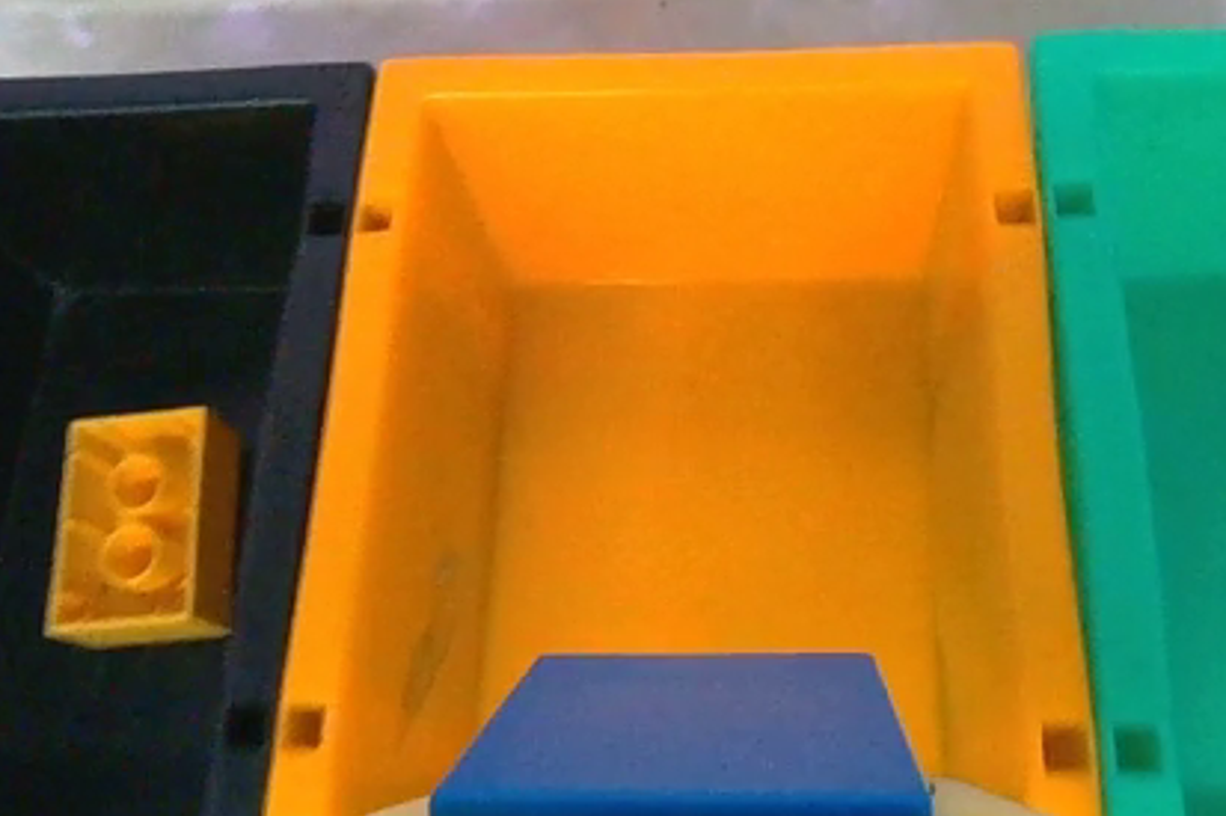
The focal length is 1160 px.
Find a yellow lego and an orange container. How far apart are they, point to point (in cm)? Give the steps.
Yellow lego: pixel (152, 479), depth ~ 25.7 cm
Orange container: pixel (693, 363), depth ~ 27.3 cm
Difference across the image ~ 12.4 cm
Depth difference = 27.3 - 25.7 = 1.6 cm
Total distance = sqrt(difference across the image**2 + depth difference**2) = sqrt(12.4**2 + 1.6**2) = 12.5 cm
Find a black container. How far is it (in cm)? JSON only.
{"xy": [1, 259], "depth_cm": 27.7}
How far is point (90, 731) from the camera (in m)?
0.26
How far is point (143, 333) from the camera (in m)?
0.29
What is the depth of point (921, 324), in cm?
26.9
